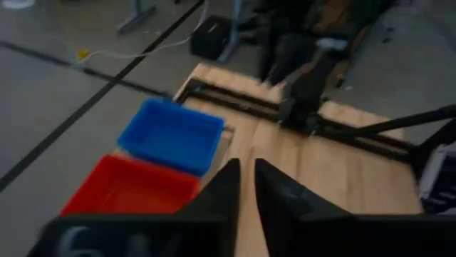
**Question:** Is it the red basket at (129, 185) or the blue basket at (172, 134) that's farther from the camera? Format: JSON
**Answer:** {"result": "blue basket"}

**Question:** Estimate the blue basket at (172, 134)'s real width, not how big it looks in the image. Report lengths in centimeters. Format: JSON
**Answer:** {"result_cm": 15.2}

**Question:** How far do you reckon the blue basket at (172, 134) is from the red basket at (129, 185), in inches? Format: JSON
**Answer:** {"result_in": 5.1}

